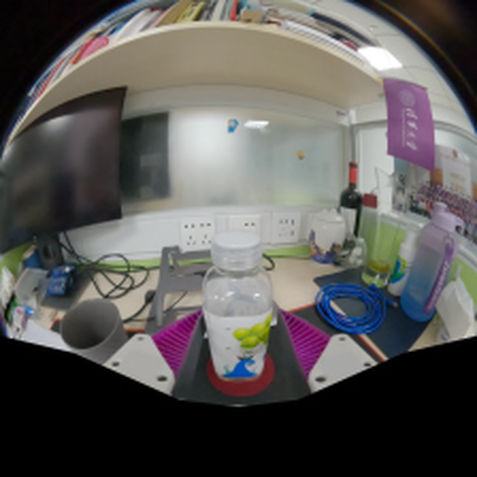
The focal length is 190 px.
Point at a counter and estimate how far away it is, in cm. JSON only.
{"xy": [128, 299], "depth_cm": 32.8}
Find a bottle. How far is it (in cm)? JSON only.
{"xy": [239, 309], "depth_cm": 11.3}
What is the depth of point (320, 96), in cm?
36.8
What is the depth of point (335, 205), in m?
0.523
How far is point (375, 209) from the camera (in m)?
0.348
